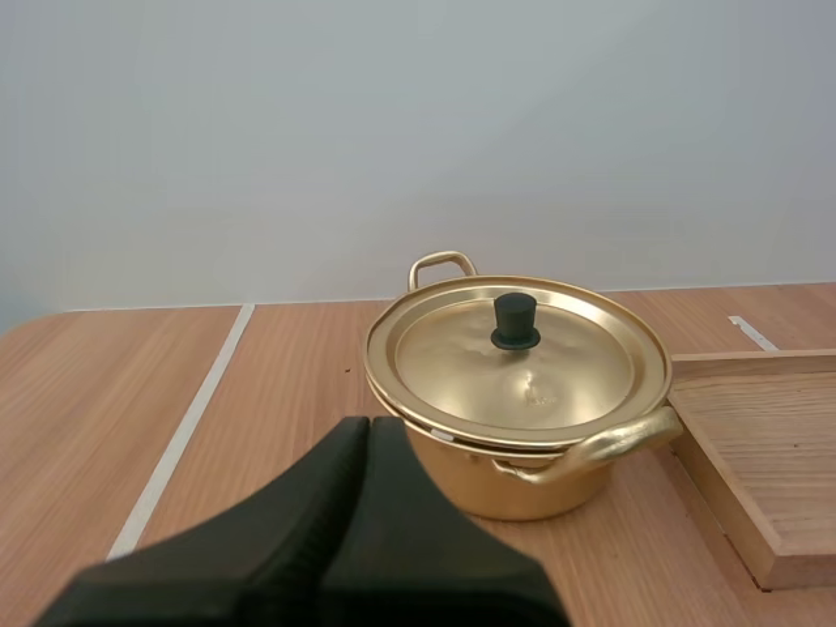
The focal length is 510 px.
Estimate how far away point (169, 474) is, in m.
0.304
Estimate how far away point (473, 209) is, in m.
0.457
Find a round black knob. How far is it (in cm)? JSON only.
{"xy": [515, 333], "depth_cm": 27.9}
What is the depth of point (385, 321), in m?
0.315
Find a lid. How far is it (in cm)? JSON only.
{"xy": [491, 362], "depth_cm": 27.3}
